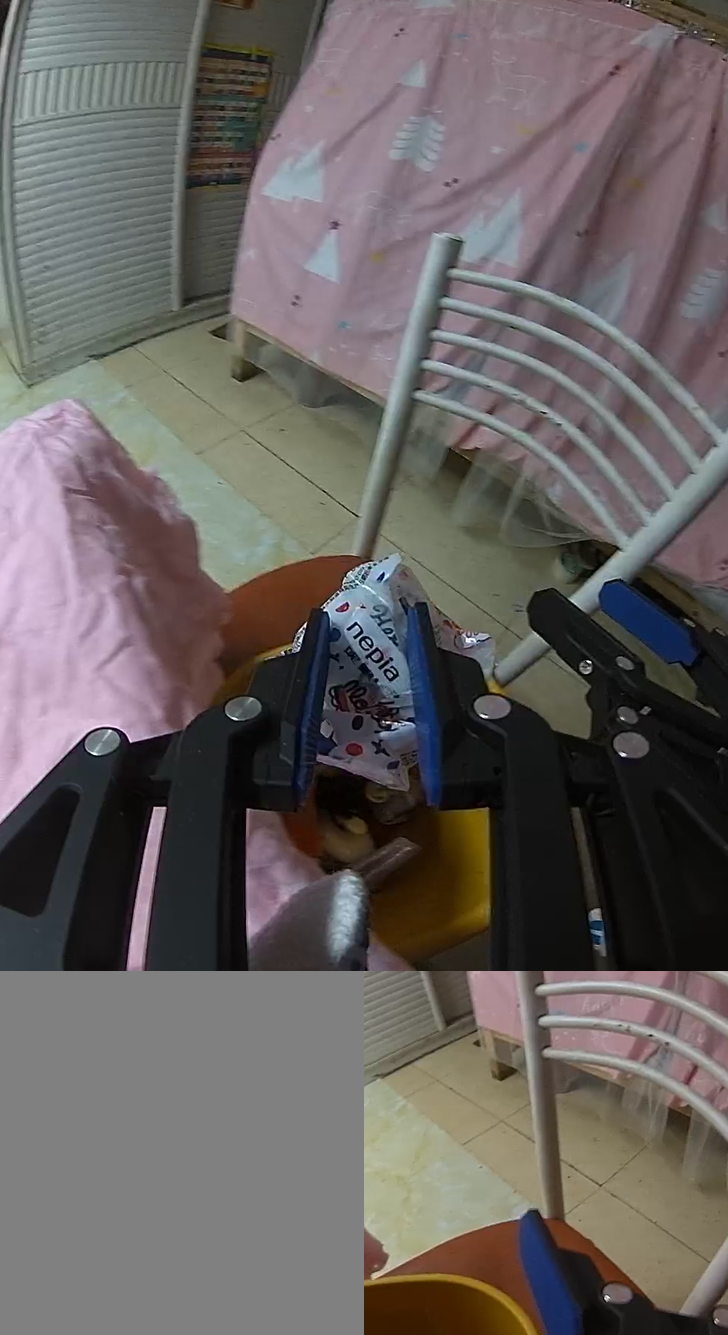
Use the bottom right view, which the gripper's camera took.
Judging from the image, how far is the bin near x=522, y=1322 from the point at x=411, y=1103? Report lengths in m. Estimated: 1.559 meters.
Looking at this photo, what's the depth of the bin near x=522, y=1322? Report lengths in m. About 0.231 meters.
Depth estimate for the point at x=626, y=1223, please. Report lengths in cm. 107.2 centimeters.
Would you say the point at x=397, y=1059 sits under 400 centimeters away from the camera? Yes
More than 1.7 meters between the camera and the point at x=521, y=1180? No
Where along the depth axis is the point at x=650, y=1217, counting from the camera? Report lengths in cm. That's 107.8 centimeters.
